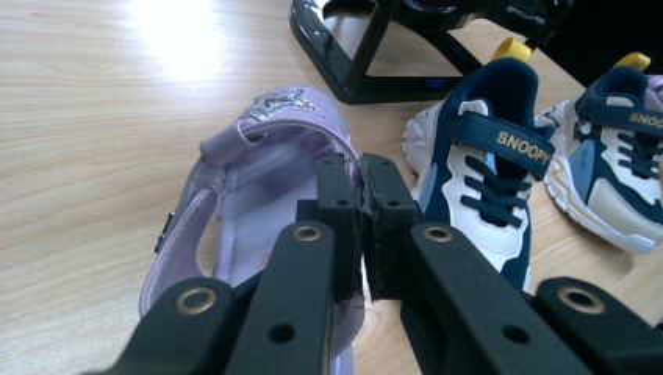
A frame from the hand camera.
In camera coordinates, the surface at (304, 171) has a depth of 0.14 m.
In camera coordinates, the surface at (435, 257) has a depth of 0.07 m.
In camera coordinates, the surface at (388, 303) has a depth of 0.21 m.
